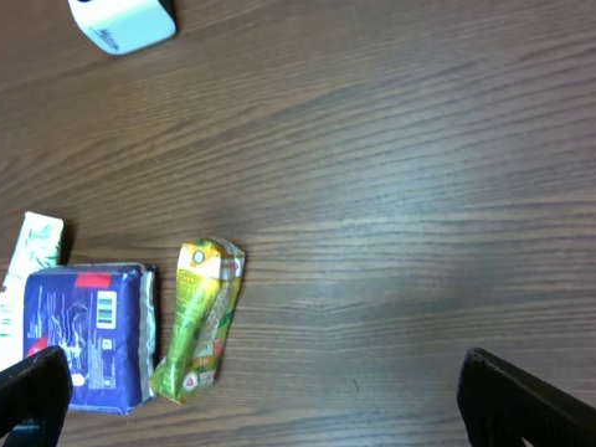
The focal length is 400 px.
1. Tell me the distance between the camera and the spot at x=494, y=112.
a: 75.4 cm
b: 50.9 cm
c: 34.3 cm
c
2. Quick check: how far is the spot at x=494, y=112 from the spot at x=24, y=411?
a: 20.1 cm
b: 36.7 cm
b
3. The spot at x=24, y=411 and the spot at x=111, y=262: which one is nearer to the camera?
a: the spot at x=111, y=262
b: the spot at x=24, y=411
b
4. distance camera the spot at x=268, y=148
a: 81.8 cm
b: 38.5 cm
b
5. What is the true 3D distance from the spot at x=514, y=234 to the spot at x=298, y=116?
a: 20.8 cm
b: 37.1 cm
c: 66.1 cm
a
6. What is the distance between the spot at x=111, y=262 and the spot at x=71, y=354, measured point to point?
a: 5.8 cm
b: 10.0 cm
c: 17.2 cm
b
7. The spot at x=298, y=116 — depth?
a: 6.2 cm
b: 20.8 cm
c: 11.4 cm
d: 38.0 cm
d
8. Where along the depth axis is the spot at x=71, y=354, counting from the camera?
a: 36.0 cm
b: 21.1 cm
a
